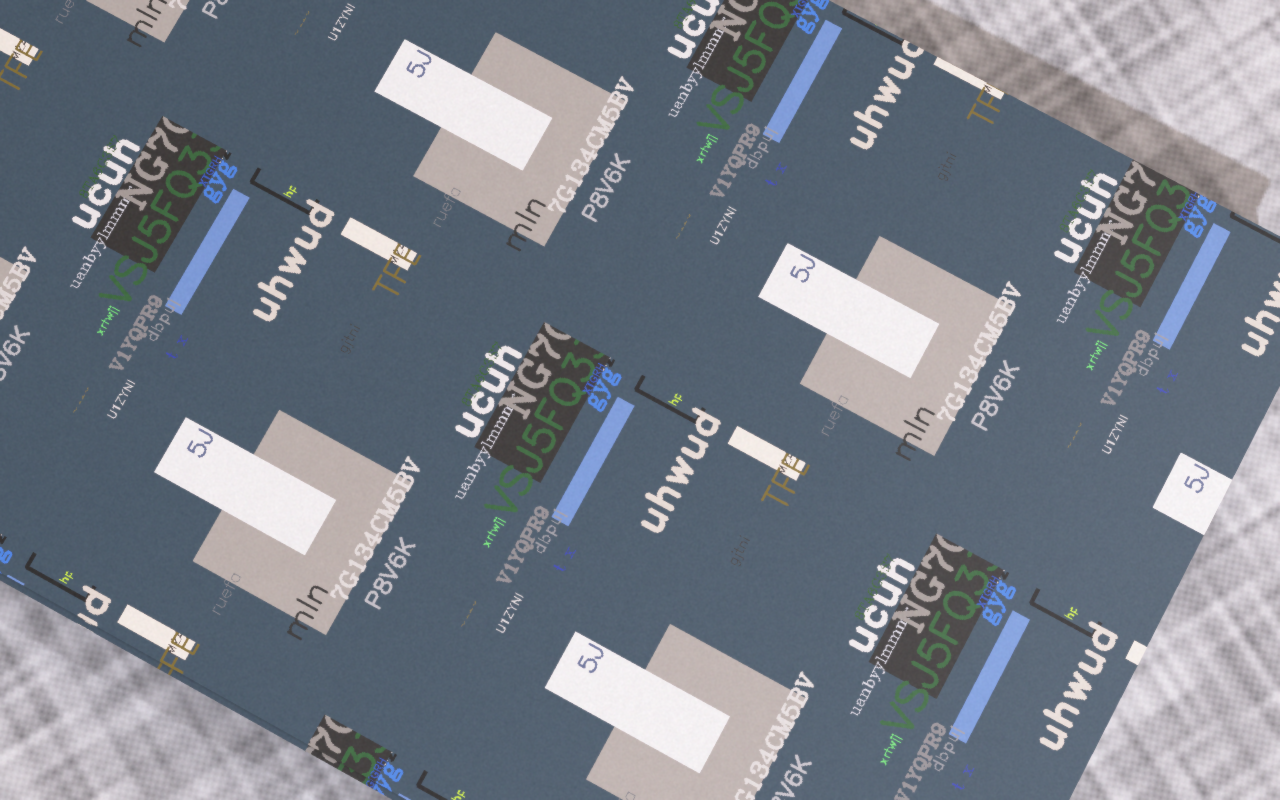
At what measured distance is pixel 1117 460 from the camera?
26.9 centimetres

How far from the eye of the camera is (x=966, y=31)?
30.0 centimetres

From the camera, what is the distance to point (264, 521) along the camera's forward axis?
0.27m

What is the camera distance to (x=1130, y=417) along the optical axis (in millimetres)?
270

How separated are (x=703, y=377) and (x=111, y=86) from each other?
8.8cm

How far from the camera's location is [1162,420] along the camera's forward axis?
27.0 cm

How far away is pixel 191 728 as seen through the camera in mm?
286

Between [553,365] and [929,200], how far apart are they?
2.15 inches

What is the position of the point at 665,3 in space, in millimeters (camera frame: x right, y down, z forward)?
(3, -53, 277)

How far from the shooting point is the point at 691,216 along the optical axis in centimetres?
27.4

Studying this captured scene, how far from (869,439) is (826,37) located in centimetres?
5.5

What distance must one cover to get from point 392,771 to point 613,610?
0.115ft

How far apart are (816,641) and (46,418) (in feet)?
0.34

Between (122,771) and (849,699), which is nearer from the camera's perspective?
(849,699)

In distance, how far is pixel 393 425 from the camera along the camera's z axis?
0.885 feet

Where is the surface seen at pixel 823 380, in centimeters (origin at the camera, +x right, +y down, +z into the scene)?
(2.4, -0.3, 27.1)

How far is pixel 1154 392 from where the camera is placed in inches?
10.65

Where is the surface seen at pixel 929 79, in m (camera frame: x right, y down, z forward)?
(0.039, -0.043, 0.276)

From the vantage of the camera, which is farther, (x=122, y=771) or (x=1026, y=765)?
(x=122, y=771)
